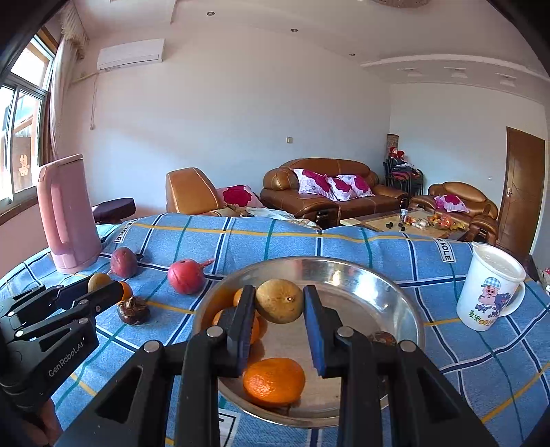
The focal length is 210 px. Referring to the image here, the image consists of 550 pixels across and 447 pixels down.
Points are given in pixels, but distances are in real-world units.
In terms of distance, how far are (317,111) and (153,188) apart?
251.1 centimetres

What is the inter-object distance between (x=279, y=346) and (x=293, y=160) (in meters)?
2.800

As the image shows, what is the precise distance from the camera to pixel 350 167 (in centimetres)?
304.7

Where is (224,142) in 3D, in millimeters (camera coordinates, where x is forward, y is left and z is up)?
(2305, 629, 1126)

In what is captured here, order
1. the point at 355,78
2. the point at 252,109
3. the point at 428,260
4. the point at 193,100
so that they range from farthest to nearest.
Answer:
the point at 355,78 → the point at 252,109 → the point at 193,100 → the point at 428,260

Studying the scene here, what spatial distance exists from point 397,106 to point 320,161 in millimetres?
2627

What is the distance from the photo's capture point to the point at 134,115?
164.8 cm

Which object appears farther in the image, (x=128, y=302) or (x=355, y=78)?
(x=355, y=78)

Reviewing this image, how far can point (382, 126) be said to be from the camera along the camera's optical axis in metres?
3.505

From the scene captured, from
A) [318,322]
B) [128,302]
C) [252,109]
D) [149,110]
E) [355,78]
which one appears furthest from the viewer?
[355,78]

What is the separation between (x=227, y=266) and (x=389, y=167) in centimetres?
404.8

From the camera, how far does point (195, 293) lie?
27.4 centimetres

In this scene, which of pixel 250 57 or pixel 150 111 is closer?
pixel 150 111

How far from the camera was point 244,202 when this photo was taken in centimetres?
193.5

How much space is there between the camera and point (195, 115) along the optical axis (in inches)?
79.13

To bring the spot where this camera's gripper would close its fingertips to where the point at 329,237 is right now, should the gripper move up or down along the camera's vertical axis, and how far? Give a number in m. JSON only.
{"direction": "up", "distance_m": 0.035}

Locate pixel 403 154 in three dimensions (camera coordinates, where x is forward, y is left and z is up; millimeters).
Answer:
(3345, -2449, 1602)

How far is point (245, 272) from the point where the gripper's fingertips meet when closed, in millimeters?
147

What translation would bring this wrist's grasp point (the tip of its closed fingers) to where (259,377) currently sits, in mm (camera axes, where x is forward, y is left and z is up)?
(0, 14, -66)

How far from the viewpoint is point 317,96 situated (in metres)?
2.660

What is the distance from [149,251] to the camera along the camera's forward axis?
0.337 metres

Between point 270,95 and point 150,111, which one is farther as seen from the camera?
point 270,95

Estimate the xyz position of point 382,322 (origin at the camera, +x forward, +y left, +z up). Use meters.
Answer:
(0.215, -0.125, -0.103)

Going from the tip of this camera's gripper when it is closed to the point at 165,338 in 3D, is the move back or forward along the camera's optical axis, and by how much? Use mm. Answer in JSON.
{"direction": "forward", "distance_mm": 63}

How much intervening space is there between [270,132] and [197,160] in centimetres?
100.9

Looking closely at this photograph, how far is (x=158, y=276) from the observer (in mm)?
301

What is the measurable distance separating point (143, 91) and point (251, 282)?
259.0 centimetres
